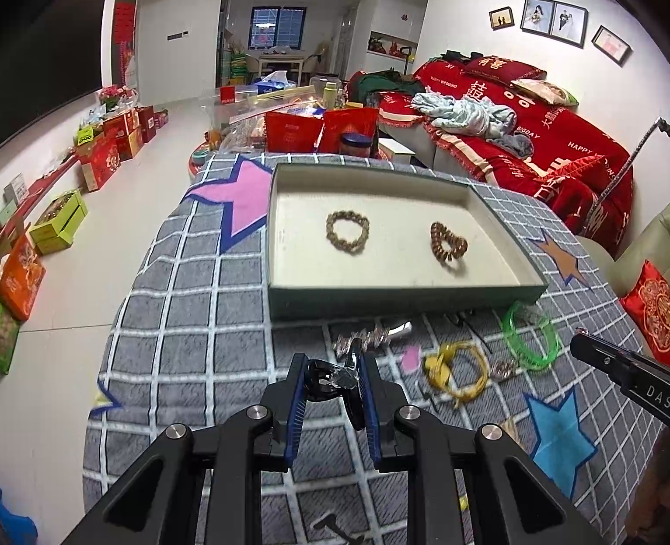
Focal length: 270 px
Query: the depth at the rhinestone clip at <366, 335>?
Result: About 197 mm.
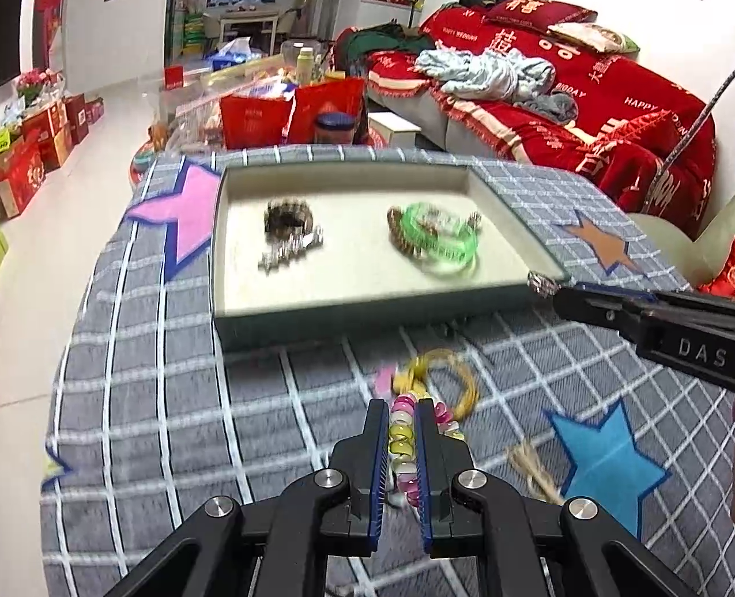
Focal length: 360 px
Query: the depth at the pendant at <541, 284>?
Result: About 186 mm.
